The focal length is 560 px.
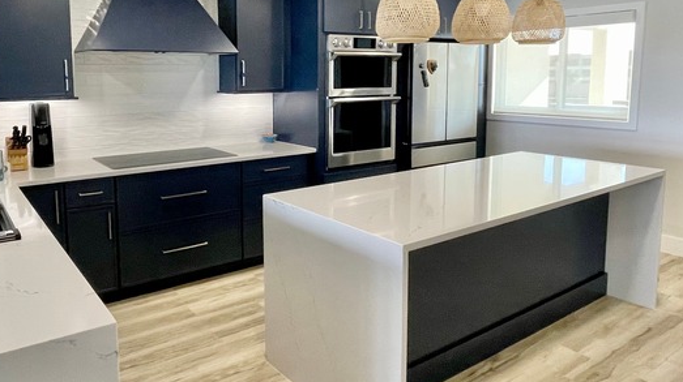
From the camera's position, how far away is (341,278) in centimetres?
228

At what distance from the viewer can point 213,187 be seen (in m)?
3.82

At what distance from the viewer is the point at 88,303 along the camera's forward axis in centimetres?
130

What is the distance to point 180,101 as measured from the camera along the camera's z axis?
4219mm

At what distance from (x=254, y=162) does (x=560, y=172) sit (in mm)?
1977

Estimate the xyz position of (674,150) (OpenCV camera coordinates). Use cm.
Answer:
(250, -31, 457)

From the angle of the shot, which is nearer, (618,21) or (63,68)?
(63,68)

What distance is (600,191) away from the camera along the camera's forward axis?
292cm

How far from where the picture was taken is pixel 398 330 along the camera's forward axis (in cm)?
207

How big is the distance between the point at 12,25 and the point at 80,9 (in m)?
0.55

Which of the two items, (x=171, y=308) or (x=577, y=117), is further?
(x=577, y=117)

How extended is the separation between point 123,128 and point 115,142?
119 millimetres

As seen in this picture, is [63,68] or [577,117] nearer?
[63,68]

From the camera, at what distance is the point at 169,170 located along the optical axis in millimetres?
3573

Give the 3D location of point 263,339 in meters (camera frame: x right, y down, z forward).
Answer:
(-0.43, 0.81, 3.06)

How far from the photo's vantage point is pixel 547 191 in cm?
284

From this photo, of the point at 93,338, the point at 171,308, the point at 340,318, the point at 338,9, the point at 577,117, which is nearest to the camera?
the point at 93,338

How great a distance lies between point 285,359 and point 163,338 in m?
0.79

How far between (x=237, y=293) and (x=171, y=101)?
157cm

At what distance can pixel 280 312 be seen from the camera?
8.72 feet

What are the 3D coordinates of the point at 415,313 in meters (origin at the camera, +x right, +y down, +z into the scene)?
(0.32, 0.54, 2.54)

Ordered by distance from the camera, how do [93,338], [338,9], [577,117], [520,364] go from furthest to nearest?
1. [577,117]
2. [338,9]
3. [520,364]
4. [93,338]

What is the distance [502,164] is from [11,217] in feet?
8.90
